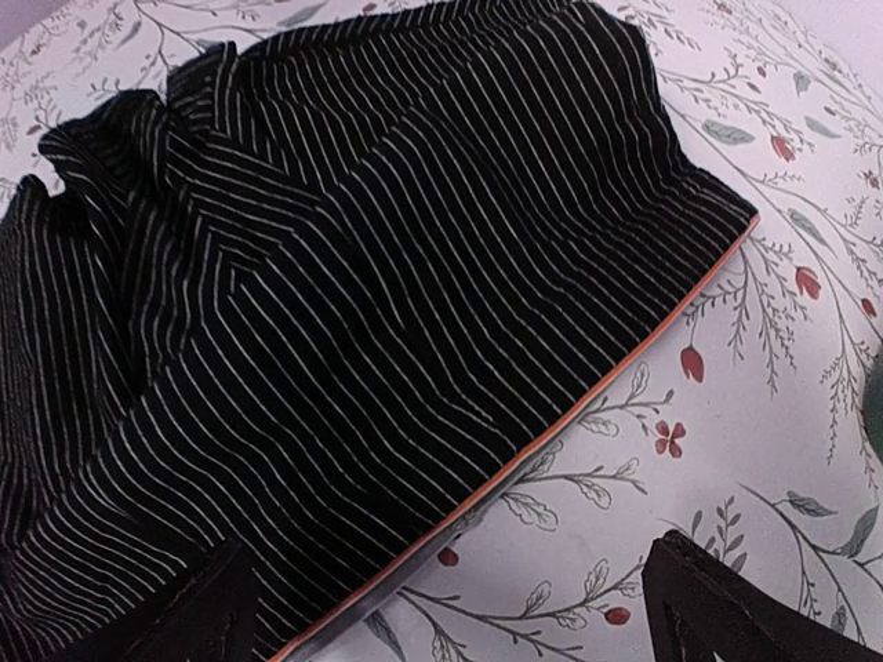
Prompt: Could you estimate how far the striped fabric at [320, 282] is from the fingertips of the gripper in metres?
Response: 0.077

